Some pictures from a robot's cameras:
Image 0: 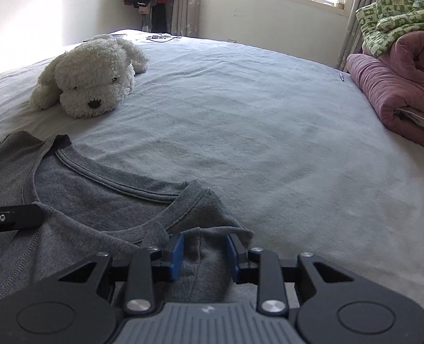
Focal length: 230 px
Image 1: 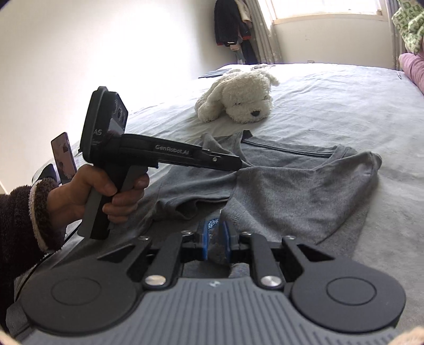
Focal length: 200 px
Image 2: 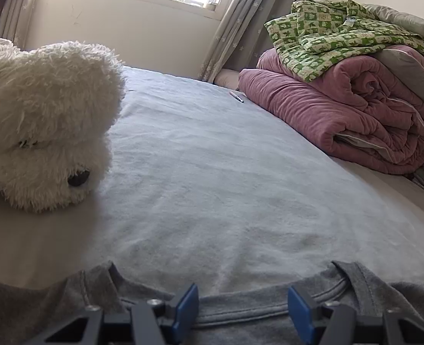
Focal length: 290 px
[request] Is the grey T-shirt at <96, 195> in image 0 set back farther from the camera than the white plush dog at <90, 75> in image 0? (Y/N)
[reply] N
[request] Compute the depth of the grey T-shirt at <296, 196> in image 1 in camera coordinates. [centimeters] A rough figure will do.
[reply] 22
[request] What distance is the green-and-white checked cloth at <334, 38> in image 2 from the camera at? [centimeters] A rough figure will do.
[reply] 72
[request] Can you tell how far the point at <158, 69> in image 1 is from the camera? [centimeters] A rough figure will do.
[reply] 180
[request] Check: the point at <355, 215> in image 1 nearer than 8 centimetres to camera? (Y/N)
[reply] N
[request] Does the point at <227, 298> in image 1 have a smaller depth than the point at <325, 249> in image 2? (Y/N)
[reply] Y
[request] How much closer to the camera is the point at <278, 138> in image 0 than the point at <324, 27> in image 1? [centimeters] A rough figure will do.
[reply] 115
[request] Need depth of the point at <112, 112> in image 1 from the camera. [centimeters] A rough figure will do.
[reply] 19
